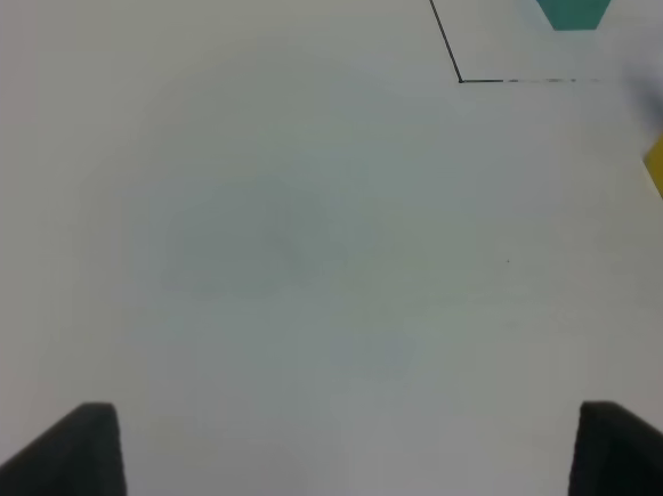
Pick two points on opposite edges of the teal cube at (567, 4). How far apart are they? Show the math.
Physical span ≈ 5.7 cm
Opposite edges: (540, 4), (608, 4)
Span in pixels = 608 - 540 = 68 px
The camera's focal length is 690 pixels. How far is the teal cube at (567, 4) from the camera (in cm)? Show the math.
Depth = focal length · physical span / span in pixels = 690 · 5.7 / 68 = 57.8 cm
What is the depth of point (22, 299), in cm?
38.7
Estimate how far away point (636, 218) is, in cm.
45.5
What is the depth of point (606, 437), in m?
0.101
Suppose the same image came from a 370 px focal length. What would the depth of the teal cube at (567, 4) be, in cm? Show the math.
Depth = focal length · physical span / span in pixels = 370 · 5.7 / 68 = 31.0 cm
